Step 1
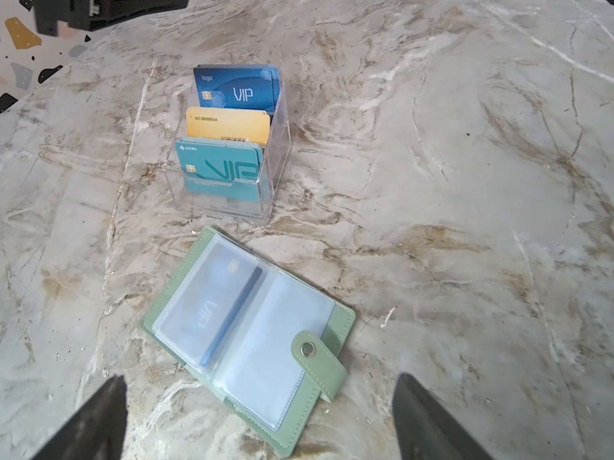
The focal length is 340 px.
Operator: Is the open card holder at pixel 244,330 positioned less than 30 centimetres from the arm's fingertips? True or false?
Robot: true
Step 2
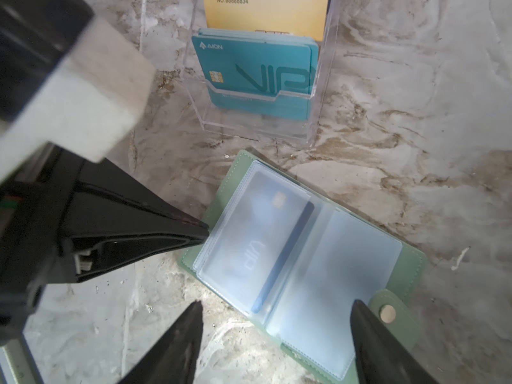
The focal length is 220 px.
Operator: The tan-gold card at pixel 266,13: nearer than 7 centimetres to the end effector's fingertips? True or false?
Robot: false
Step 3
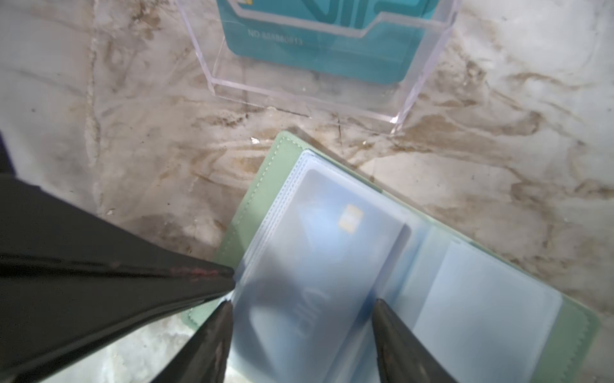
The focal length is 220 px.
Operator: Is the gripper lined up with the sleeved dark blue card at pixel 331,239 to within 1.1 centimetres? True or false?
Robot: false
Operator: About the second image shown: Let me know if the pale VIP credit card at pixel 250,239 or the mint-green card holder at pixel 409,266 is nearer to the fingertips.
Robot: the pale VIP credit card
